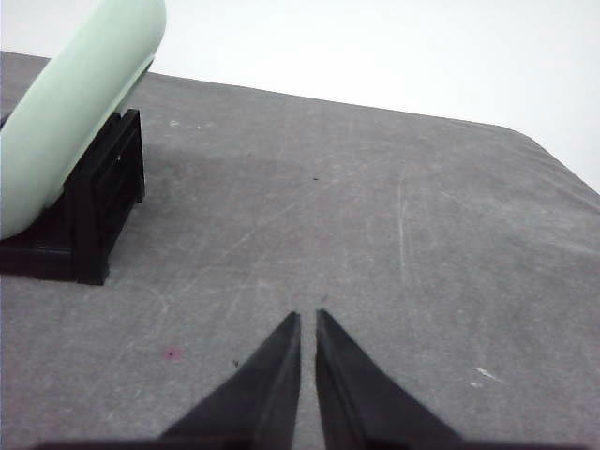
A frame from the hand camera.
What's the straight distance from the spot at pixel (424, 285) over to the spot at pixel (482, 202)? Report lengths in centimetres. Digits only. 18.9
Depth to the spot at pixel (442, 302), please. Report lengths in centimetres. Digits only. 32.0
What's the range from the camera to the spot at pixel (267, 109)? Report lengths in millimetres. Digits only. 617
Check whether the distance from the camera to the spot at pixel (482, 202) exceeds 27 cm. Yes
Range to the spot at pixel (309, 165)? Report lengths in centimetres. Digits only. 48.1
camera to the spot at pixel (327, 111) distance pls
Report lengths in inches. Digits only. 25.8
